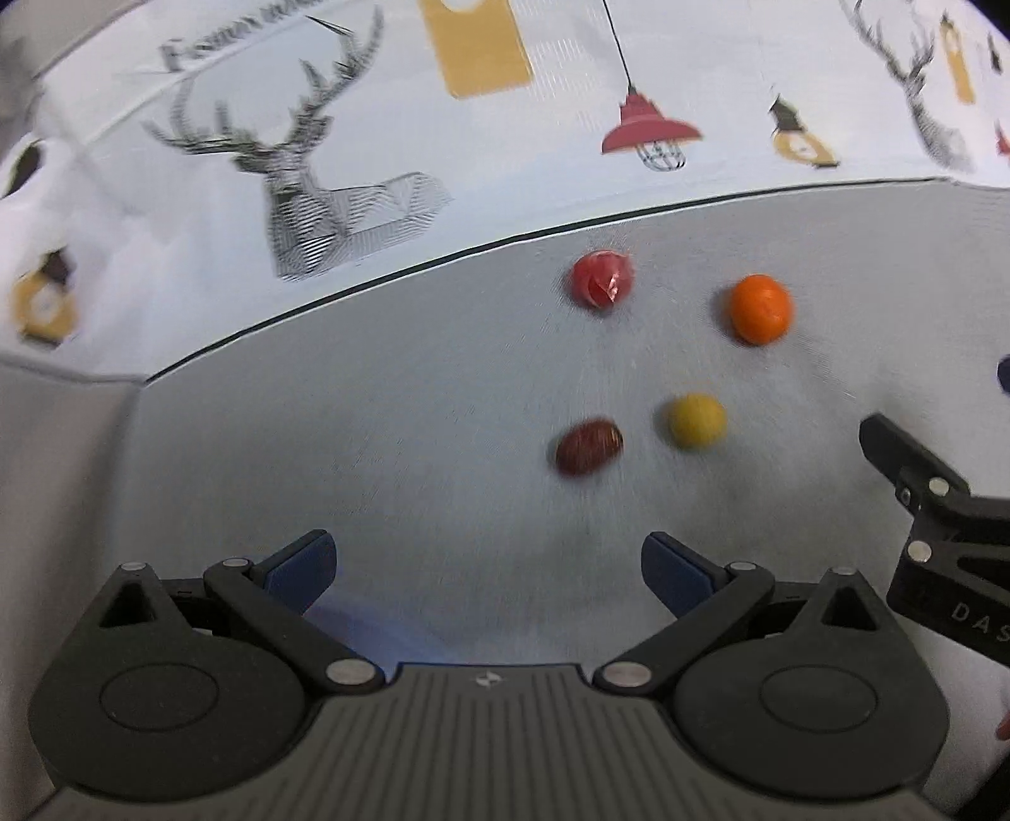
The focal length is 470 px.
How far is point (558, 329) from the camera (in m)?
0.24
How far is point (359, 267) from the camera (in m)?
0.27
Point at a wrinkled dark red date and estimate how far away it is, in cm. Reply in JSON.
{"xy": [591, 443], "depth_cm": 20.5}
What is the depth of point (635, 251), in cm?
25.4
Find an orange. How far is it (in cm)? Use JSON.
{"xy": [759, 300], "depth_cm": 20.5}
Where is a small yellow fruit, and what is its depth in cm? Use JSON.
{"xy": [695, 417], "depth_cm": 19.9}
